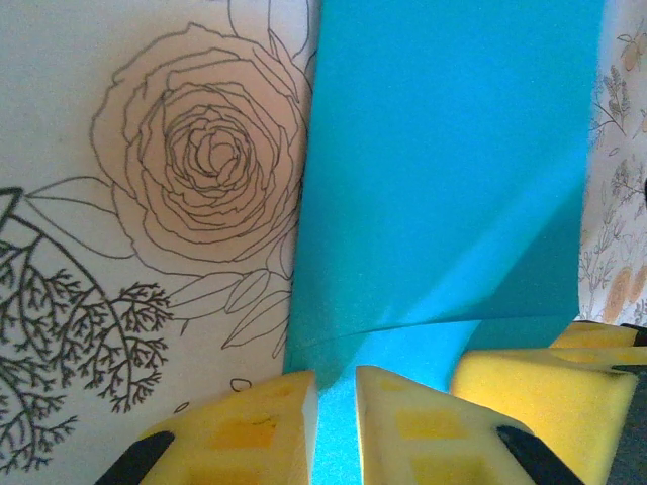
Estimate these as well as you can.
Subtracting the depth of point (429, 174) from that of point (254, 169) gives -1 inch.
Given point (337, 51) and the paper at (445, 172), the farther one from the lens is the paper at (445, 172).
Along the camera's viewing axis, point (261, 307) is 3 inches out.
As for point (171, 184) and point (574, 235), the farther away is point (574, 235).
